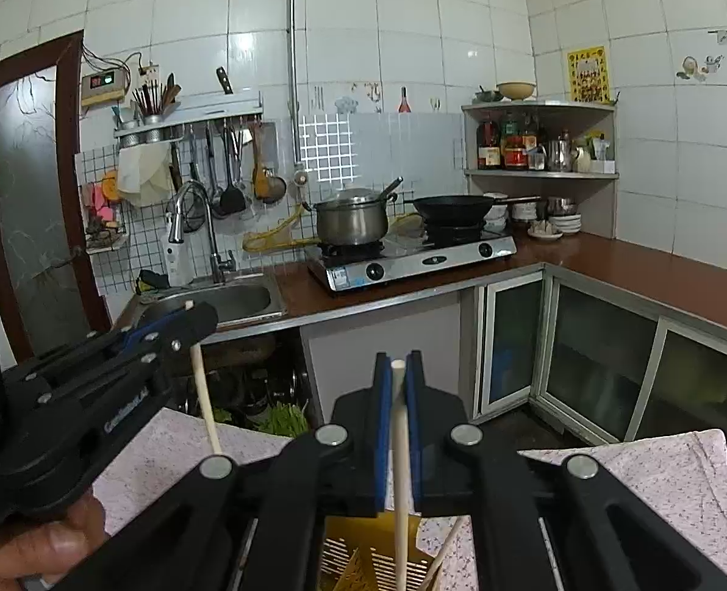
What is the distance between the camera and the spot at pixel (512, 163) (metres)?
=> 1.5
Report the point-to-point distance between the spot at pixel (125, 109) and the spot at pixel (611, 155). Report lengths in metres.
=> 2.1
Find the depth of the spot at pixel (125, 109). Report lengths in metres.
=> 1.1
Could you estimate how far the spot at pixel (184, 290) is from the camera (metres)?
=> 1.3
